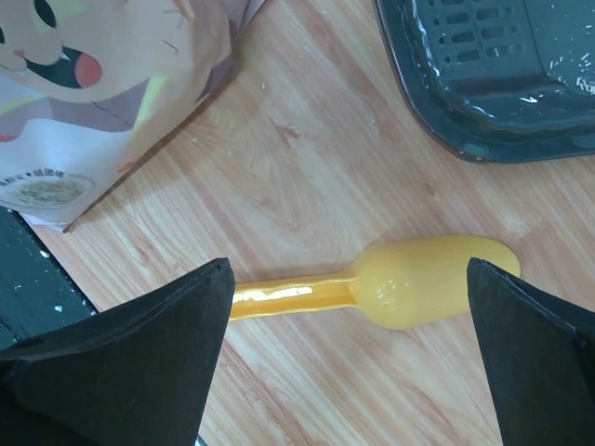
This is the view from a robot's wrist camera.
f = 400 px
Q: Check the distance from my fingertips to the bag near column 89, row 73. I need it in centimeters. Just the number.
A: 16.6
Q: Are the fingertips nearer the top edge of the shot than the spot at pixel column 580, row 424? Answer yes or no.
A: Yes.
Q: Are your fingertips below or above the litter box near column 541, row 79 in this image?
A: Below.
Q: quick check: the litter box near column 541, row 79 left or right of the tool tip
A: right
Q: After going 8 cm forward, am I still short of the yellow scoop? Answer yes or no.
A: No.
